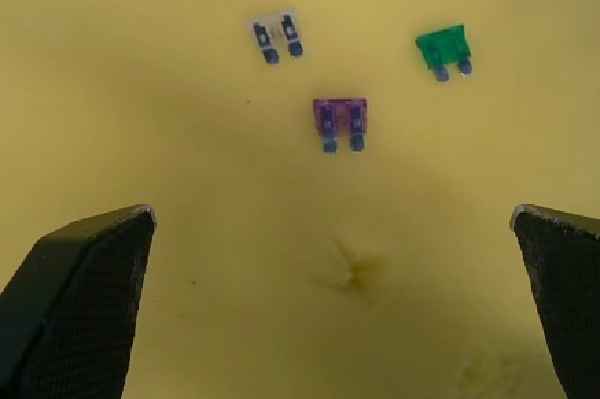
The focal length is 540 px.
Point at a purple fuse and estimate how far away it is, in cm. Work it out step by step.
Position in the image: (341, 117)
Opposite edges: (316, 126), (365, 126)
Apparent size = 365 - 316 = 49 px
Actual size ≈ 1.7 cm
Depth = focal length × actual size / apparent size = 540 × 1.7 / 49 = 18.7 cm
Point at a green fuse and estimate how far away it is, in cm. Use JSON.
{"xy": [444, 45], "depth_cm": 19.8}
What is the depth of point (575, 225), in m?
0.09
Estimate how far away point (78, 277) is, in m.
0.07
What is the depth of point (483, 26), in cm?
20.6
